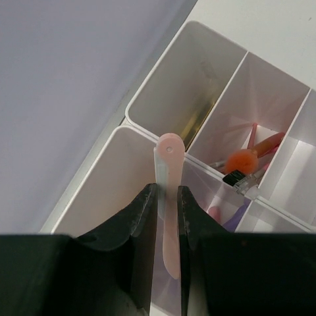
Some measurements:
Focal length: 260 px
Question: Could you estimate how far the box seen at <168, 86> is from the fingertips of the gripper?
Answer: 96 mm

